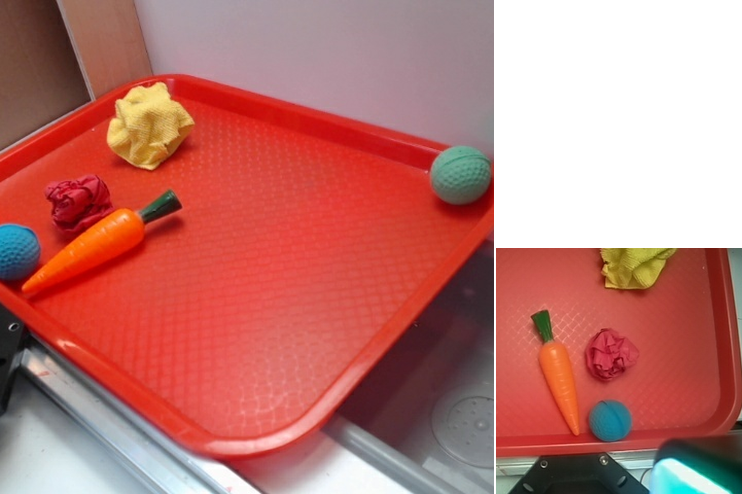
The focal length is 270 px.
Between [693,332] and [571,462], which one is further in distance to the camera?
[693,332]

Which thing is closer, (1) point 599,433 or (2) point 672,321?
(1) point 599,433

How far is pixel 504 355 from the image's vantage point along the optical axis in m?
0.27

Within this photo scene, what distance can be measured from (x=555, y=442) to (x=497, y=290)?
16.9 centimetres

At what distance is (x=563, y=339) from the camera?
283mm

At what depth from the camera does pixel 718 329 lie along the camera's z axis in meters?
0.33

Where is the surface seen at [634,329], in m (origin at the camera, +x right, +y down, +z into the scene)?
(0.017, -0.045, 0.305)

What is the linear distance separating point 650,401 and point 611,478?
8.9 centimetres

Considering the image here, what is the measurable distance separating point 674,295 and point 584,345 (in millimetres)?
117

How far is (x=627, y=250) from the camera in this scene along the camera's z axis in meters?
0.26

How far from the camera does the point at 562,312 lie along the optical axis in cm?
28.6

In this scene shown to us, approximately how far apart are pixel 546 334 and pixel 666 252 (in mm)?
142

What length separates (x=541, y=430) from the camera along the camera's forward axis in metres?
0.27

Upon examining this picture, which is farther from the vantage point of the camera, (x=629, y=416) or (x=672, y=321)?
(x=672, y=321)

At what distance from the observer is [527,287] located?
279 mm

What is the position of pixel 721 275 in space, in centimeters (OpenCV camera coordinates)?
(11.4, -10.6, 32.9)

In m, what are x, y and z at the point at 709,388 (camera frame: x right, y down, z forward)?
(0.098, 0.019, 0.320)

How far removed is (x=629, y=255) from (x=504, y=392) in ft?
0.59

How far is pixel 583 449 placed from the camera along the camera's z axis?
0.26 m

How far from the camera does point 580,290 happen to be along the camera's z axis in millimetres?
294

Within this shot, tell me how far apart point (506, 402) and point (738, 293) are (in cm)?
29.4
